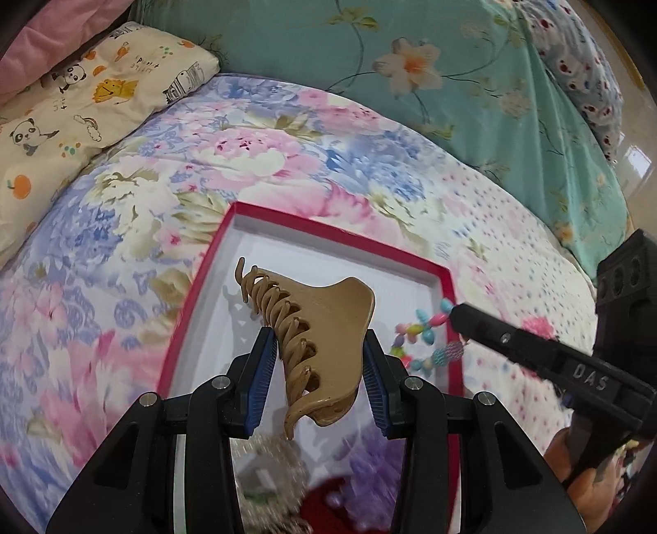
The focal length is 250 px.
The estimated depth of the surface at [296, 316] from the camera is 4.5 inches.
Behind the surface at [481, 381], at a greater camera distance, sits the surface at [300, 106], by 3.9 inches.
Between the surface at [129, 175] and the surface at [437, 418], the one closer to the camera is the surface at [437, 418].
